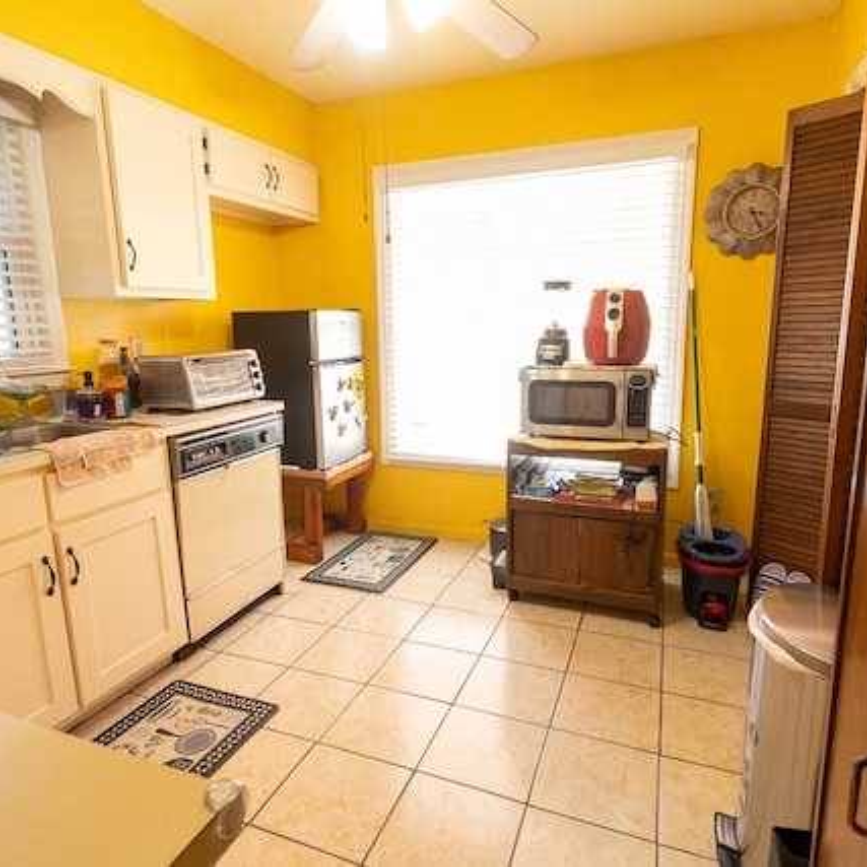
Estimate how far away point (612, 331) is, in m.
2.568
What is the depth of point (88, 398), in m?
2.320
